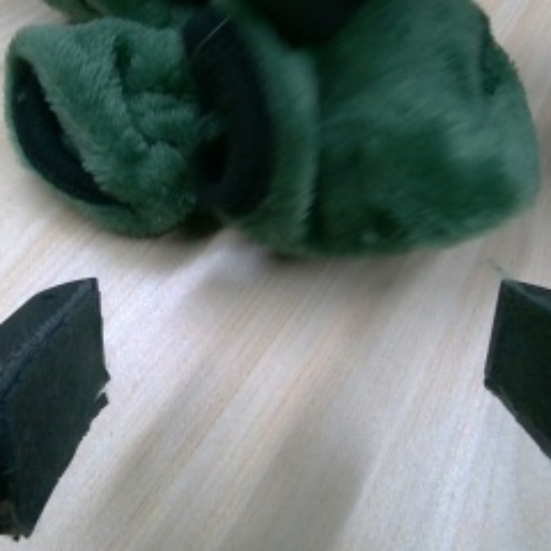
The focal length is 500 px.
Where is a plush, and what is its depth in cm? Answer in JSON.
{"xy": [317, 120], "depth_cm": 11.8}
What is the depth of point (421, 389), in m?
0.140
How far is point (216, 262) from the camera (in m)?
0.153
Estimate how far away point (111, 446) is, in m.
0.122
